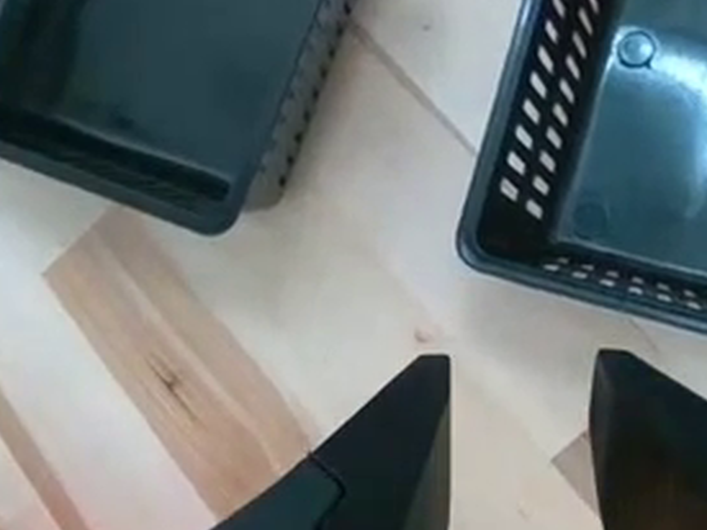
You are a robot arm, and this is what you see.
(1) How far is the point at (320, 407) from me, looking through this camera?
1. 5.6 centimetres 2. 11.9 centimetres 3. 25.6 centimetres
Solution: 3
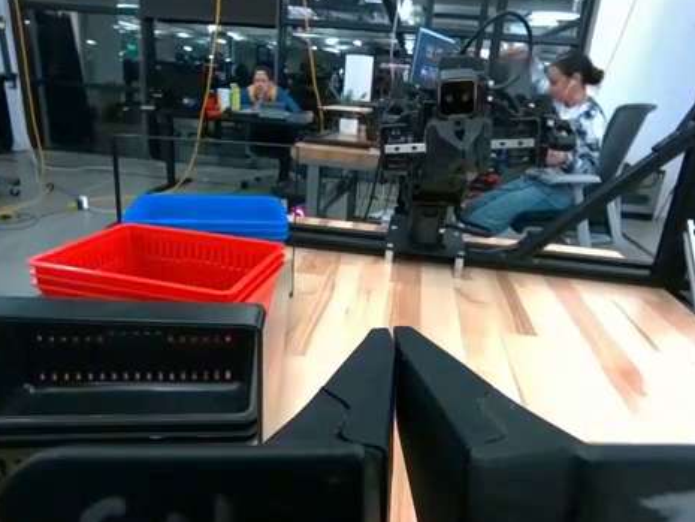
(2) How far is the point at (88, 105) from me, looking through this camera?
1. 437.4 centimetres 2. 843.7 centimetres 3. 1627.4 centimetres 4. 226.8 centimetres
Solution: 1
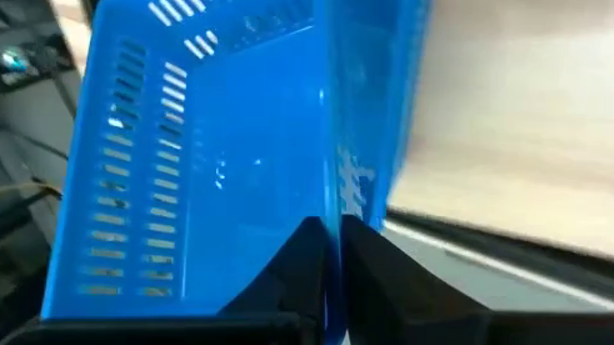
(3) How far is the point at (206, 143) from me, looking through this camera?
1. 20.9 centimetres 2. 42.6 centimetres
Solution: 1
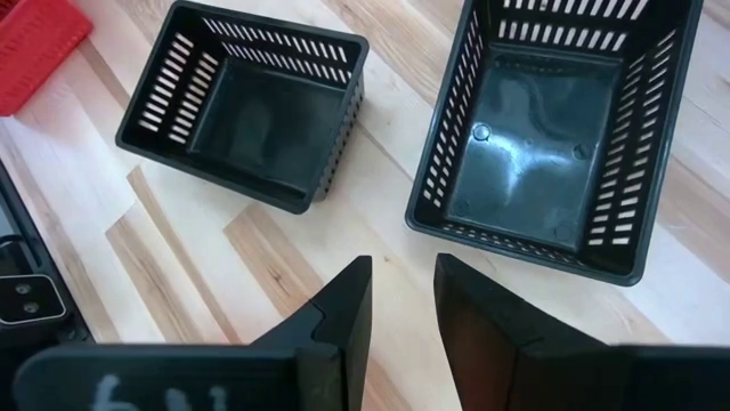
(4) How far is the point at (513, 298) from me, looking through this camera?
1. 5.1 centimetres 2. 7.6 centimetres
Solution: 2
